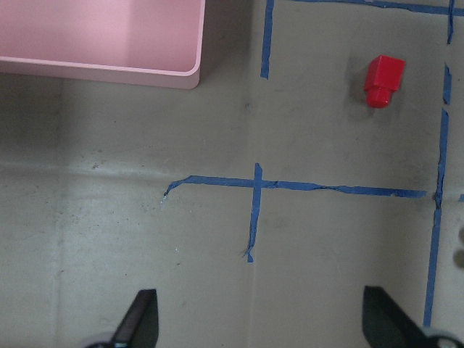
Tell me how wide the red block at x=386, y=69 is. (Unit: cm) 3.9 centimeters
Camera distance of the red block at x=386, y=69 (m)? 0.399 meters
